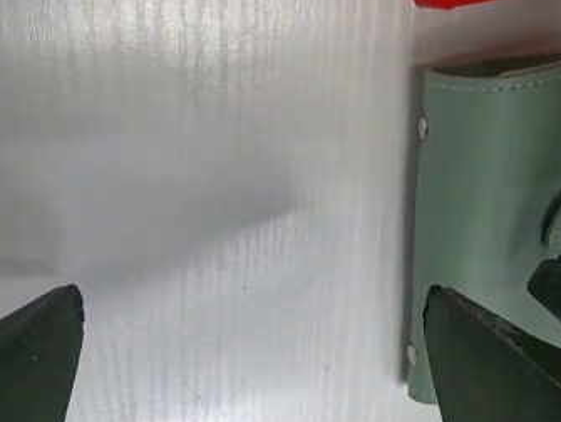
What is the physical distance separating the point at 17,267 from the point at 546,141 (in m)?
0.14

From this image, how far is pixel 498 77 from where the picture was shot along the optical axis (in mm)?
159

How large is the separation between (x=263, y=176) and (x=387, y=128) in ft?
0.12

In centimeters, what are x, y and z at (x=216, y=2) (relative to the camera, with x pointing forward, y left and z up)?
(14.4, 1.4, 4.6)

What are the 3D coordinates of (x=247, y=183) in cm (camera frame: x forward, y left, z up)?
(16.2, 0.8, 0.7)

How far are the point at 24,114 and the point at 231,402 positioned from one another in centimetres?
9.7

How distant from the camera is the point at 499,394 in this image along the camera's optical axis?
0.338ft

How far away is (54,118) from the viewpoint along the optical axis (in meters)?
0.14

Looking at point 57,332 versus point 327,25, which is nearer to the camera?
point 57,332

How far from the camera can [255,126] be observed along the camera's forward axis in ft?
0.52

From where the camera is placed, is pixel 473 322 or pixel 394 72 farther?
pixel 394 72

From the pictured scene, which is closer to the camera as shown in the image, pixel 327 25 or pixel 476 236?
pixel 327 25

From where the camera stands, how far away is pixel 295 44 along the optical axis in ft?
0.51

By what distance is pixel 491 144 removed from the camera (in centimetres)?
16.7

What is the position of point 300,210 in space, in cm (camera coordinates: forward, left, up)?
(17.1, -0.5, 0.0)

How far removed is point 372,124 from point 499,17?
0.04 metres

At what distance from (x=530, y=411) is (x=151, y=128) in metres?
0.10

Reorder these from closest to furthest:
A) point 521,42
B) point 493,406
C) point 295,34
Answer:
1. point 493,406
2. point 295,34
3. point 521,42

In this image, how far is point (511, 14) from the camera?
0.573ft

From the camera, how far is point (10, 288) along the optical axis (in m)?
0.15

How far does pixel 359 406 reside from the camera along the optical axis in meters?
0.20

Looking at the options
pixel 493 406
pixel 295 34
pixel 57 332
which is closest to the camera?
pixel 493 406

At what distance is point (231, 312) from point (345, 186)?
0.147 ft
